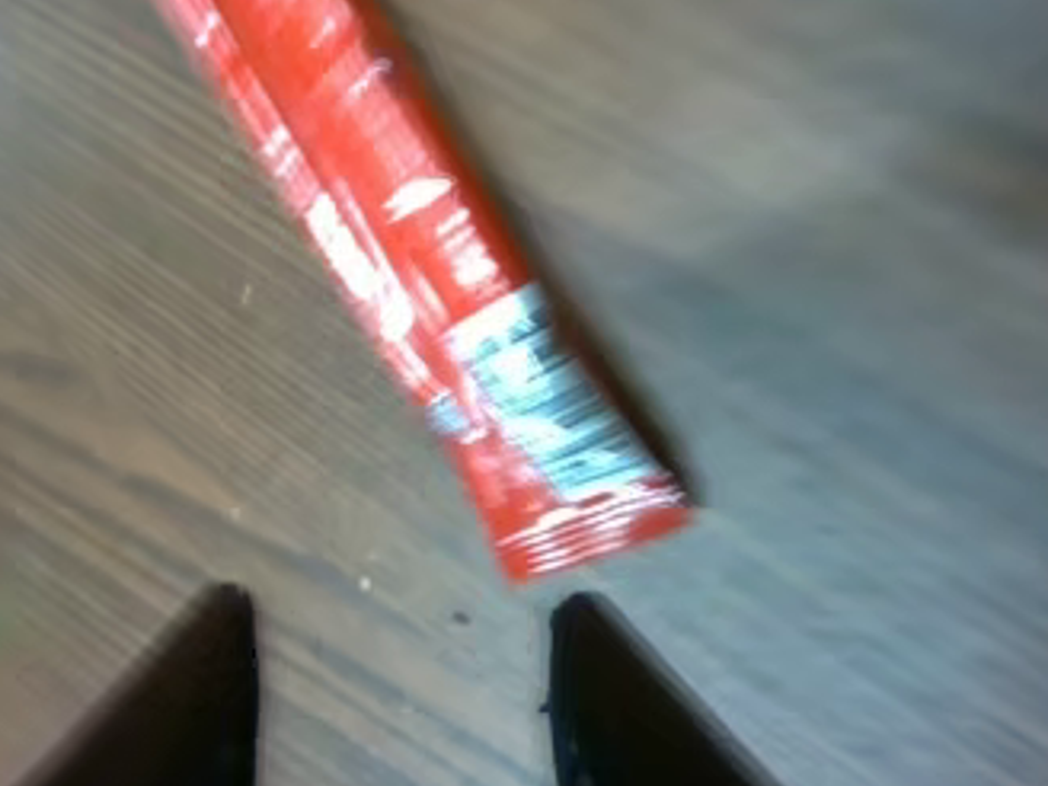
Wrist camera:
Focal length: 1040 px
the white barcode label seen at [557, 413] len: 3.2 cm
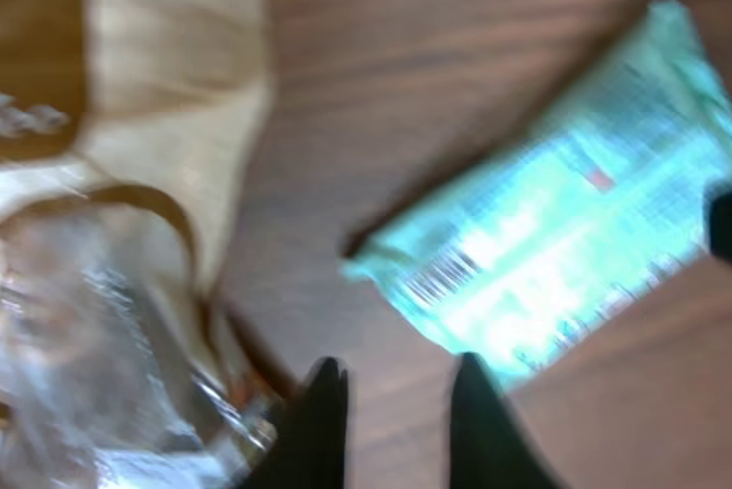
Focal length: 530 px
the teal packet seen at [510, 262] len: 12.2 cm
